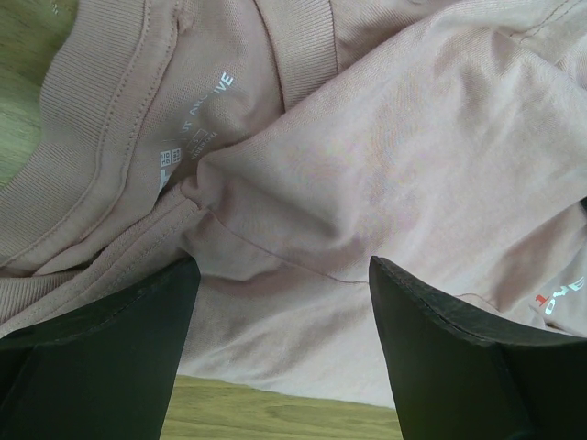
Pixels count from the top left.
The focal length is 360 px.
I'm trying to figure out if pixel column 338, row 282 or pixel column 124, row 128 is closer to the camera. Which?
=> pixel column 124, row 128
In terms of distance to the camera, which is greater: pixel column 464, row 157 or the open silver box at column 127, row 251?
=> not in this picture
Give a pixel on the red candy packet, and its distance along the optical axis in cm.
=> not in this picture
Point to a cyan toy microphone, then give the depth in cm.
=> not in frame
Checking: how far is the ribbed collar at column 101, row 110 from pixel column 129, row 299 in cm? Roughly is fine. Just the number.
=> 6
